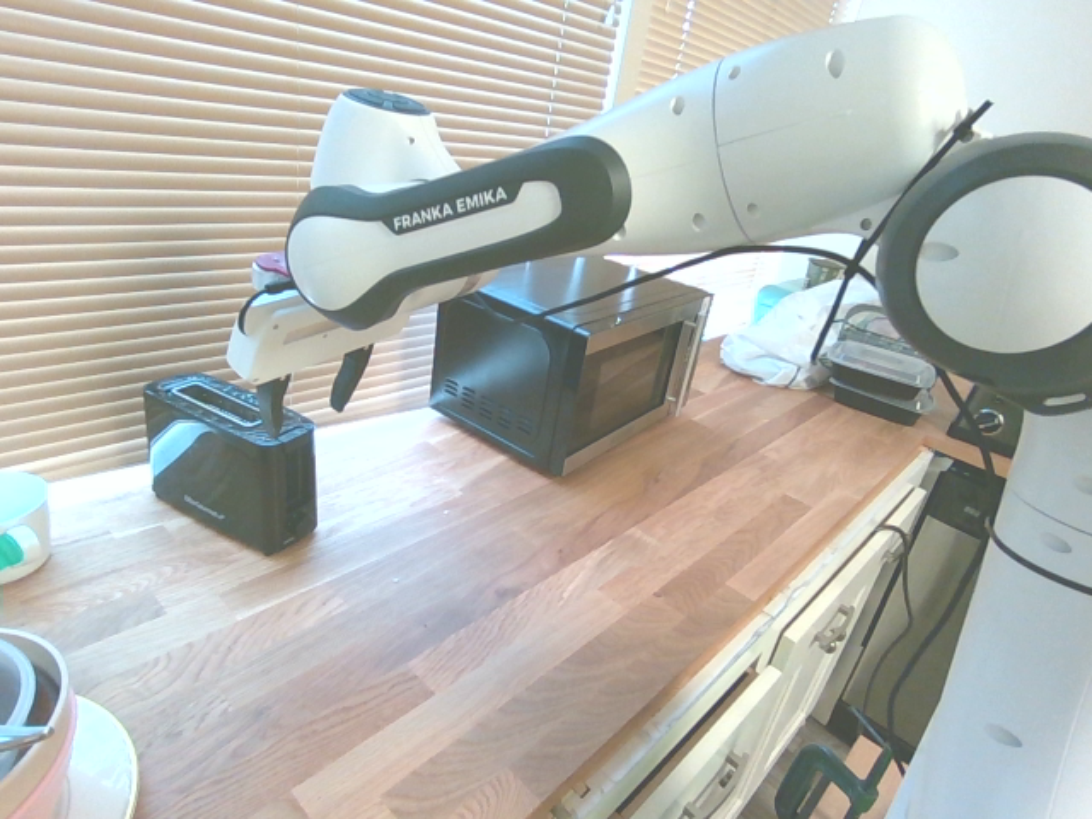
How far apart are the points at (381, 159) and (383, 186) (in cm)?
5.4
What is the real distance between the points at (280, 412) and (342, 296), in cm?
25.8
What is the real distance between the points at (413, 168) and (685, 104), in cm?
23.8
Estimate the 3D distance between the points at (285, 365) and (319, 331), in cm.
4.3
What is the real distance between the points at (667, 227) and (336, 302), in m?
0.225
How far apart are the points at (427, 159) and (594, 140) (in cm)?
19.3
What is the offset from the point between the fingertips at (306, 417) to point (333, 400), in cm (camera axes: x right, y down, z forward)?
2.0, -1.9, 2.9
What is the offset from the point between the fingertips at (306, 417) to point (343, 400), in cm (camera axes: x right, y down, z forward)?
3.4, -1.9, 2.0
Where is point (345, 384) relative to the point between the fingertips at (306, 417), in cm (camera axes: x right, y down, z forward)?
3.9, -3.5, 1.0
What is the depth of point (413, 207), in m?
0.418
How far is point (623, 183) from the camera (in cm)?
37.7
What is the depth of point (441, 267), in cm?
42.4
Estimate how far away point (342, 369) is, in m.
0.737
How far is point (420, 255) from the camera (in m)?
0.427
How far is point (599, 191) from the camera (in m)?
0.374
